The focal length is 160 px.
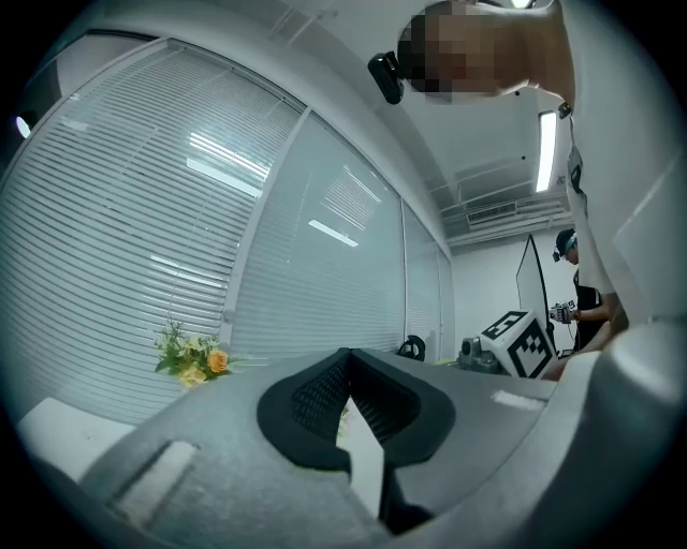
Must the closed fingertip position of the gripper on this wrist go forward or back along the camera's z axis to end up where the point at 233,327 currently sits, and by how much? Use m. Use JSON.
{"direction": "forward", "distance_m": 0.306}

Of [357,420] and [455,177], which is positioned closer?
[357,420]

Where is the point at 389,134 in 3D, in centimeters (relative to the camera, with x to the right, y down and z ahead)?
(55.8, -176.5, 165.0)

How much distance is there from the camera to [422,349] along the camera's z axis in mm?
996

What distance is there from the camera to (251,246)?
0.494 meters

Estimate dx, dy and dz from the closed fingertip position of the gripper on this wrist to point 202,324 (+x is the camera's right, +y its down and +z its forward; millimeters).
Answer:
(-405, 90, 244)

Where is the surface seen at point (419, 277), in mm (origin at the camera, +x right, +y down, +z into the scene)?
(700, 40, 1454)

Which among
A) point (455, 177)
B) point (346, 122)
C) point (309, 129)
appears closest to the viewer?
point (309, 129)

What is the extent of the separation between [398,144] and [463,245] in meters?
2.171

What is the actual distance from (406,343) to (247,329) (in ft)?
3.005

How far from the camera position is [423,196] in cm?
210.4

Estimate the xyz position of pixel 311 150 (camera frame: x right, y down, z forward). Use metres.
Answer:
(-0.181, -0.667, 0.749)

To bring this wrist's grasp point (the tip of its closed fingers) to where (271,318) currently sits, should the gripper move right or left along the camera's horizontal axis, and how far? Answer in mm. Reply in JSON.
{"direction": "left", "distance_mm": 258}

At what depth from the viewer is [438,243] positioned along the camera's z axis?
7.389 feet

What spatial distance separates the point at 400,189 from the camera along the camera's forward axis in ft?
4.891

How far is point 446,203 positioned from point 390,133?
1.803 meters

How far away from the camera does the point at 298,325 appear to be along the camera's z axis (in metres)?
0.576

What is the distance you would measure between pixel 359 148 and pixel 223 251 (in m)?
1.164

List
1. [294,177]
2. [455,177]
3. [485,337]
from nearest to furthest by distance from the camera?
1. [485,337]
2. [294,177]
3. [455,177]

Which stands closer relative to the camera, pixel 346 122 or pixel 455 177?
pixel 346 122

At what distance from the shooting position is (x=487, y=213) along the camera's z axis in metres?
2.103

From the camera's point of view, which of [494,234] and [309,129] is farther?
[494,234]

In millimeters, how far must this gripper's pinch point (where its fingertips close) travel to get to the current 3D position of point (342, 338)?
649

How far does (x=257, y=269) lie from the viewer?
49.9 cm

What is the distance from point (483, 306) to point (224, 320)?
11.274 ft

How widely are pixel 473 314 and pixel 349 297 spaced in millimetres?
2847

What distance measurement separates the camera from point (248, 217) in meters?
0.494
